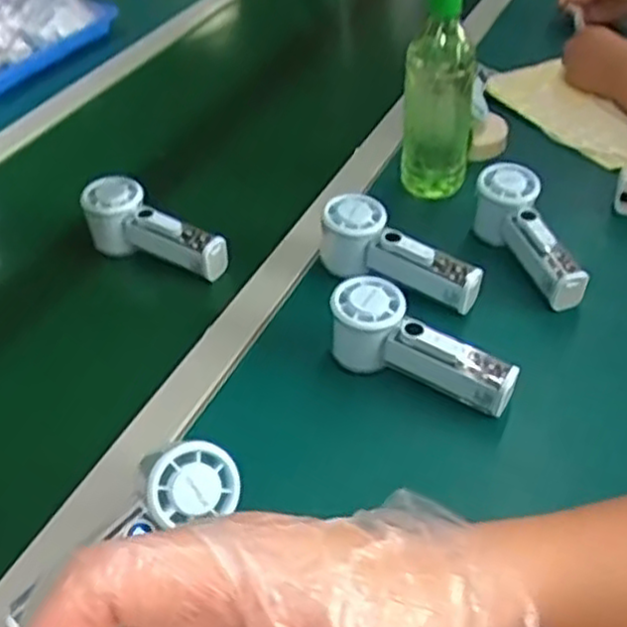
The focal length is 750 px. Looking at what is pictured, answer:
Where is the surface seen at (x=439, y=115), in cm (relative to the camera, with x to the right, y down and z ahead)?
(12.5, -19.6, 74.5)

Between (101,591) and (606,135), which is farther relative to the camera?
(606,135)

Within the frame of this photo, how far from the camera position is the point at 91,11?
1.152m

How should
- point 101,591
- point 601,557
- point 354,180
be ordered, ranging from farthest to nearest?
point 354,180 > point 601,557 > point 101,591

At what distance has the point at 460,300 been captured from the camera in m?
0.630

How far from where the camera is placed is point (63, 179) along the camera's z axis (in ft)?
3.733

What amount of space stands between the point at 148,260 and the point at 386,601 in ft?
1.900

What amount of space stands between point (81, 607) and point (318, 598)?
0.058 metres

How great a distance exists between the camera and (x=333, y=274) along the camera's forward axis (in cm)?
69.1

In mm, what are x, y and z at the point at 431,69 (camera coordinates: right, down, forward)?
(108, -223, 691)

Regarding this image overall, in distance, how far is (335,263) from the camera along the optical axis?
0.687 metres

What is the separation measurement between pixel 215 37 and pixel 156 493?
1.778 meters

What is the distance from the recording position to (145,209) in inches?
28.20

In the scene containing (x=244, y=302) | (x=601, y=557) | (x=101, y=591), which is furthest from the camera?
(x=244, y=302)

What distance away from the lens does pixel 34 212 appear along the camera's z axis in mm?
1101

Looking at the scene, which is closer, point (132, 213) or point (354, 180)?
point (132, 213)

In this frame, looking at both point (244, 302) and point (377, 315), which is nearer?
point (377, 315)

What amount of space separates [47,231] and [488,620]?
1024 millimetres

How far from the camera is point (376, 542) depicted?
8.62 inches

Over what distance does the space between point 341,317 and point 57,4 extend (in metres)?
0.827

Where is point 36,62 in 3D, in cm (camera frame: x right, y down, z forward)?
(-38.7, -35.1, 108.0)

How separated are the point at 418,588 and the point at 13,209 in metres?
1.004

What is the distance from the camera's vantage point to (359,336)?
0.577 metres
